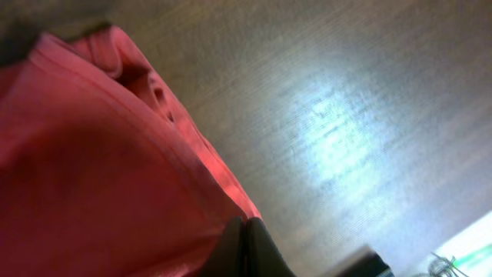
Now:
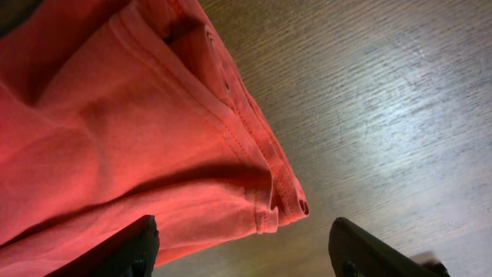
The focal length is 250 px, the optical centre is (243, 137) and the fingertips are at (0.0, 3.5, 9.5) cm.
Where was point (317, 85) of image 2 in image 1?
[248, 123]
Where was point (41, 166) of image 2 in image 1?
out of view
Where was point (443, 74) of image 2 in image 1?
[338, 104]
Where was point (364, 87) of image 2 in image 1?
[284, 120]
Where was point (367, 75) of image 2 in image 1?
[284, 111]
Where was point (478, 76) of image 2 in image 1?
[362, 103]
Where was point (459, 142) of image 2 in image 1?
[362, 153]
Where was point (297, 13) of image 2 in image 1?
[223, 71]
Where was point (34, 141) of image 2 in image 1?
out of view
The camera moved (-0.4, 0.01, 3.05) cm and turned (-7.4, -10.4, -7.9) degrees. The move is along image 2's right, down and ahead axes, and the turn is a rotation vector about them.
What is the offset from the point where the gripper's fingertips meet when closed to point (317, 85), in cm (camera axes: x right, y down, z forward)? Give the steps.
Match in image 1: (248, 123)
Lens distortion: small, but the point shifts too little to triangulate reliably
Estimated depth ≈ 14.8 cm
Right of the camera = (x - centre x) · depth / focal length = (317 - 243) · 14.8 / 250 = 4.4 cm
Down from the camera = (y - centre y) · depth / focal length = (85 - 137) · 14.8 / 250 = -3.1 cm
Offset = (right, down, depth) - fingertips = (4.4, -3.1, 14.8) - (0.0, 3.5, 9.5) = (4.4, -6.6, 5.3) cm
Is that point where the fingertips would close? no
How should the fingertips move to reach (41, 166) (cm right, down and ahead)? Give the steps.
Match in image 1: out of view, so can't triangulate
Estimated depth ≈ 16.5 cm
Right of the camera ≈ -13.5 cm
Down from the camera ≈ 1.9 cm
Offset = (right, down, depth) - fingertips = (-13.5, 1.9, 16.5) - (0.0, 3.5, 9.5) = (-13.5, -1.6, 7.0) cm
Is that point where the fingertips would close? no
